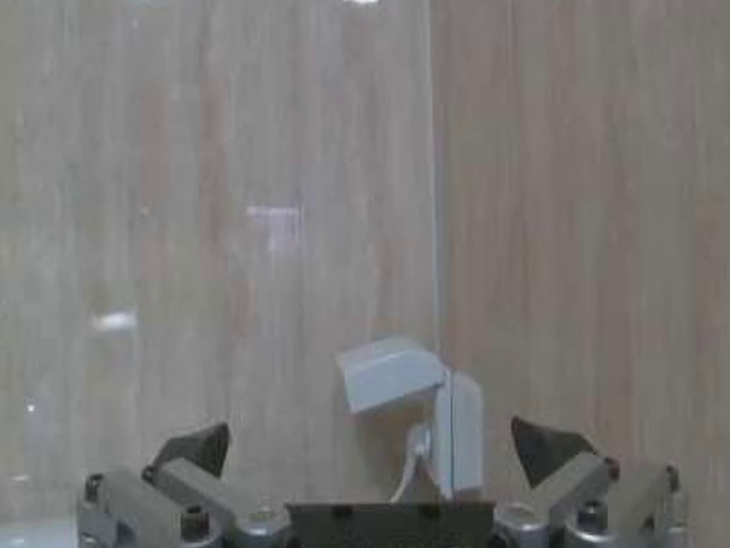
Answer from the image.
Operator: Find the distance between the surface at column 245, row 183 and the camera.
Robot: About 70.3 centimetres
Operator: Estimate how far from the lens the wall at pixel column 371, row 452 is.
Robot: About 69.4 centimetres
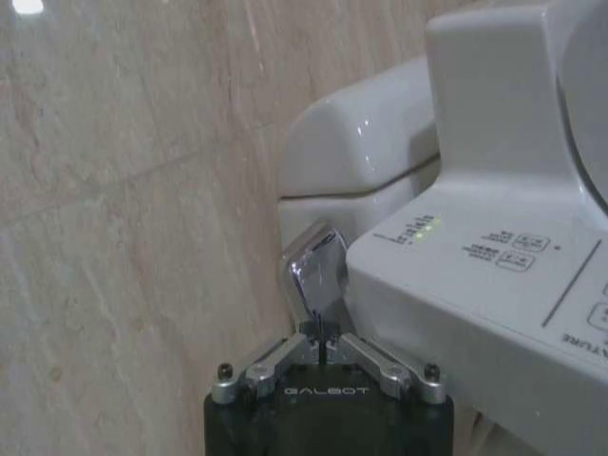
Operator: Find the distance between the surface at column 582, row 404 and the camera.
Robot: About 9.4 centimetres
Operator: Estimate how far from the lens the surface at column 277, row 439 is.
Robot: About 10.2 centimetres
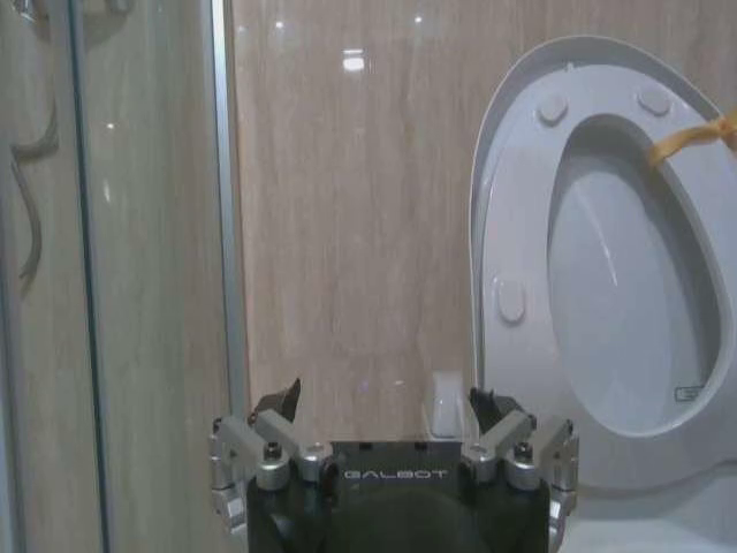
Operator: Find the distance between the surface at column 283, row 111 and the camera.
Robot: About 73.4 centimetres
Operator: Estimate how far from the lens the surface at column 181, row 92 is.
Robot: About 69.9 centimetres
